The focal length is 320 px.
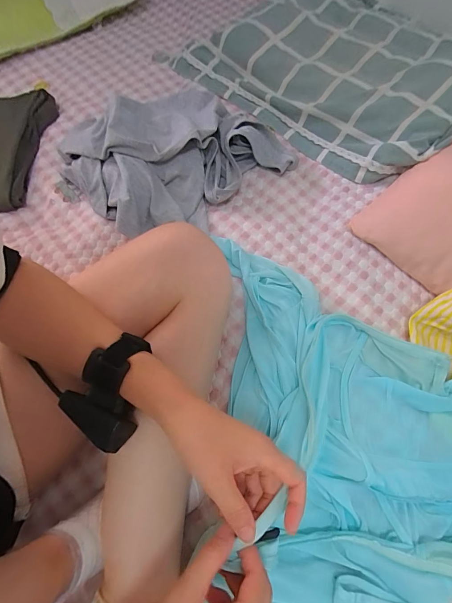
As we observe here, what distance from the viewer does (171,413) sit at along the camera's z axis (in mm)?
260

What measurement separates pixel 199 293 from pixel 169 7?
75.0 cm

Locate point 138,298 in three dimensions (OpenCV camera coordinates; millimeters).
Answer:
(-86, -2, 336)

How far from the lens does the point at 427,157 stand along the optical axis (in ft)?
1.47

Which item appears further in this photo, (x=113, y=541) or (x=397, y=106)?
(x=397, y=106)

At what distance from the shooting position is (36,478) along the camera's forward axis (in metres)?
0.38

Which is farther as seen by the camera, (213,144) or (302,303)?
(213,144)

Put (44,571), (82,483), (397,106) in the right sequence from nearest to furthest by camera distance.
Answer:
(44,571), (82,483), (397,106)

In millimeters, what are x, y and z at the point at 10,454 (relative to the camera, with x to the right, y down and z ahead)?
(-209, 153, 331)

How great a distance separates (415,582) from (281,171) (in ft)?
1.77

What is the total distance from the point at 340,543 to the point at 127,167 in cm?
54.3

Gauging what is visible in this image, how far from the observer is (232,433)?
0.26 metres

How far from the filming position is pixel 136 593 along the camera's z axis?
0.28 meters

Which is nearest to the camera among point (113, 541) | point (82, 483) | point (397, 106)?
point (113, 541)

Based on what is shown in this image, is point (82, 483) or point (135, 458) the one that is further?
point (82, 483)

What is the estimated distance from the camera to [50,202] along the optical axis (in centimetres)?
54.4

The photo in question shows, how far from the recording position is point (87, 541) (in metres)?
0.31

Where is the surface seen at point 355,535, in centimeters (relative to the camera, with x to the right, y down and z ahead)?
(13.4, 23.9, 30.1)

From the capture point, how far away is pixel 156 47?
685 millimetres

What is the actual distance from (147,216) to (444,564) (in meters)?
0.54

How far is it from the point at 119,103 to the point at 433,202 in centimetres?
47.2

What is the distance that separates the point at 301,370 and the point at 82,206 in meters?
0.42

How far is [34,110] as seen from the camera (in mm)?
619
